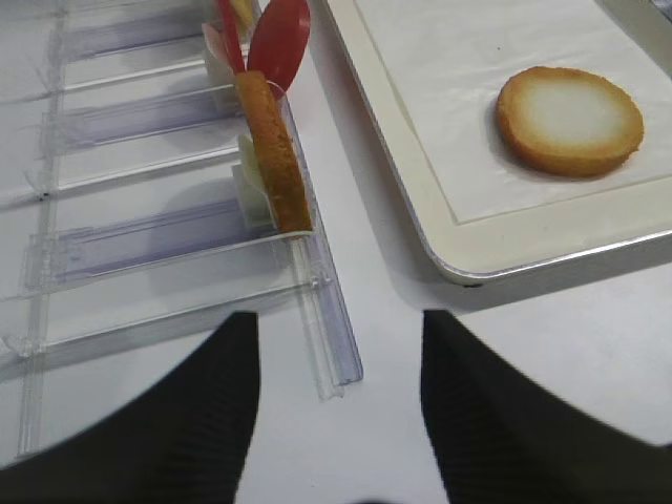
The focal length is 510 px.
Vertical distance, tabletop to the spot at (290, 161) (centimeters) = 8.6
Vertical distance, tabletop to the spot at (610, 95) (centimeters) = 1.9
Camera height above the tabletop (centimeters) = 28.0
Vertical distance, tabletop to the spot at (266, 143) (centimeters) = 9.3
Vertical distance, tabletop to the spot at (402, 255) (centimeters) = 0.0
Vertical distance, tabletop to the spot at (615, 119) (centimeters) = 1.9
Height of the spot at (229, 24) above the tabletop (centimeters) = 6.8
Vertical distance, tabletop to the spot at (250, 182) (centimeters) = 5.6
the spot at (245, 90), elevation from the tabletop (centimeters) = 9.7
